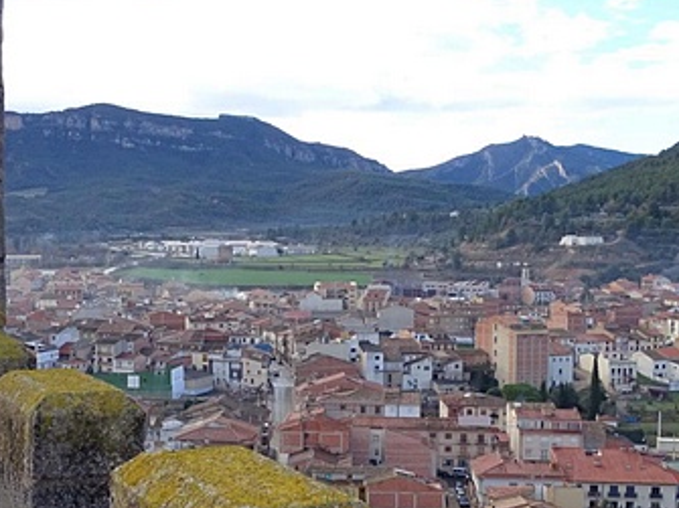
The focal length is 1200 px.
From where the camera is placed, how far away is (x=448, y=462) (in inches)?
2312

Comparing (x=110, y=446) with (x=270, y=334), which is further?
(x=270, y=334)

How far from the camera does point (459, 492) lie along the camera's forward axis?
5443 cm

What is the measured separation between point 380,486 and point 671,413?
100ft

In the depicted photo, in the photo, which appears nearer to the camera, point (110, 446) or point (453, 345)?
point (110, 446)

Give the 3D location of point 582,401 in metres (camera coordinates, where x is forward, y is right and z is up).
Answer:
(69.99, 13.75, -8.49)

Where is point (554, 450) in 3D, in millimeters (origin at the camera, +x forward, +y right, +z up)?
(55984, 9758, -9037)

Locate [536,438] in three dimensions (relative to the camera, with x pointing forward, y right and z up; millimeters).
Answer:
(58717, 9373, -8903)

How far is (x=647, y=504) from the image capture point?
166 feet

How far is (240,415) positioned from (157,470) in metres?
54.8

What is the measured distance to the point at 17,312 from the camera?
74.4 metres

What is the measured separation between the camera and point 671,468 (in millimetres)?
53658

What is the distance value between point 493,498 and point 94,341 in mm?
26299

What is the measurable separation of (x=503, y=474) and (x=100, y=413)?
50414mm

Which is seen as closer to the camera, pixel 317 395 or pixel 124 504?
pixel 124 504

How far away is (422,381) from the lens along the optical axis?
72.8 meters

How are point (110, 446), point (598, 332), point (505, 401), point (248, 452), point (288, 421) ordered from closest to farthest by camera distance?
point (248, 452), point (110, 446), point (288, 421), point (505, 401), point (598, 332)

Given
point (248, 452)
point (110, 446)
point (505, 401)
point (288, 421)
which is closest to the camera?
point (248, 452)

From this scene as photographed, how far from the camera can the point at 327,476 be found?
46202 mm

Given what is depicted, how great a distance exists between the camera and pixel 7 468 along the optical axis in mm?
3267

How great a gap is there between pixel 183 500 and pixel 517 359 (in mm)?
72293

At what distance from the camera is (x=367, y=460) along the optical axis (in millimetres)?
54626

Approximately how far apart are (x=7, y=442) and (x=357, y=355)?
70381 millimetres
